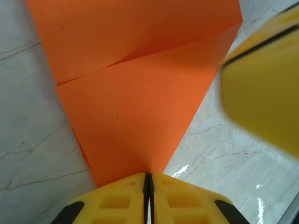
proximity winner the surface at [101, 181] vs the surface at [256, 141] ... the surface at [101, 181]
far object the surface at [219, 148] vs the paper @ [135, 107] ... the surface at [219, 148]
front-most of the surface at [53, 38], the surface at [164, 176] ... the surface at [53, 38]
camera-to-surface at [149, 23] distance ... 75 millimeters
